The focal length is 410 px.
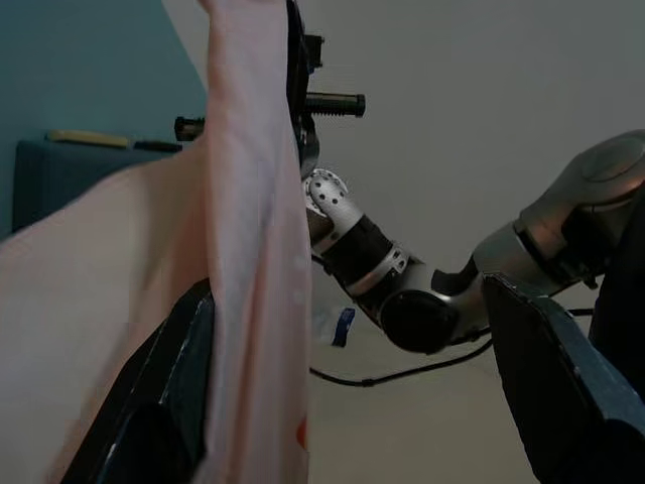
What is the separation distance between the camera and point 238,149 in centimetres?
10.4

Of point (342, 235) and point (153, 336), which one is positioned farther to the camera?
point (342, 235)

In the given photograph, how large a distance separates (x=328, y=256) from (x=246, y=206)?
282mm

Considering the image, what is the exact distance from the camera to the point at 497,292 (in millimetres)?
101

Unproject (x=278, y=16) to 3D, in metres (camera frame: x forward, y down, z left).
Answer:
(0.155, -0.085, 0.017)

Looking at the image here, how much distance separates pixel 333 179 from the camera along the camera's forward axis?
385 mm

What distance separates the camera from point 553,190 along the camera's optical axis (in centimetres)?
31.0

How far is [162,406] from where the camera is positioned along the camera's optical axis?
66 millimetres

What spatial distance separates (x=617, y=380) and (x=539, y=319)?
1.7cm

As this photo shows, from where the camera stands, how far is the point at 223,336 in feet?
0.285

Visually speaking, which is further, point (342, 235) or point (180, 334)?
point (342, 235)

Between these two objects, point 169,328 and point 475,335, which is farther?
point 475,335

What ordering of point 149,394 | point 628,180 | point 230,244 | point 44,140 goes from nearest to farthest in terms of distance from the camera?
1. point 149,394
2. point 230,244
3. point 628,180
4. point 44,140

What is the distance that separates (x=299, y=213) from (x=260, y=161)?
0.141ft

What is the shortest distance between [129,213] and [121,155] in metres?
0.810

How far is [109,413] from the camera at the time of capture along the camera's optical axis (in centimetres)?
6.3

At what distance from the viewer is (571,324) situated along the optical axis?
0.078 metres

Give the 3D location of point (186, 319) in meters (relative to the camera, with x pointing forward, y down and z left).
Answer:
(0.078, 0.015, 0.026)

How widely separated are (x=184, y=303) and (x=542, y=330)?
0.070 metres

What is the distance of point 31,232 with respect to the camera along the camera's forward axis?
12.1 centimetres

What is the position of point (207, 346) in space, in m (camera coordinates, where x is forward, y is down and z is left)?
(0.082, 0.021, 0.023)

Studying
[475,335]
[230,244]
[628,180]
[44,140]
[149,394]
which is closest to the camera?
[149,394]
